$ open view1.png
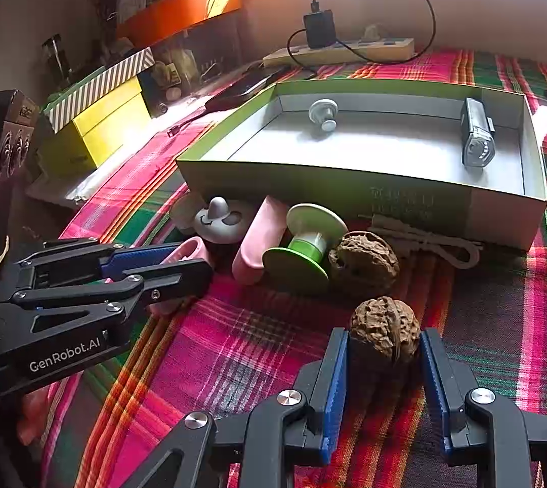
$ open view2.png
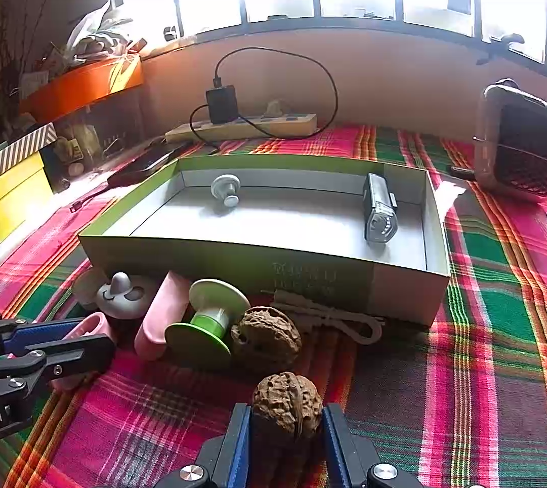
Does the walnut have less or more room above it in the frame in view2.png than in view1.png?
more
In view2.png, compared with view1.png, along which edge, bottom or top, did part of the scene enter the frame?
top
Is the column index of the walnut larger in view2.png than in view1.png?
no
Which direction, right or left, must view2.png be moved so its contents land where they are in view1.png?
right
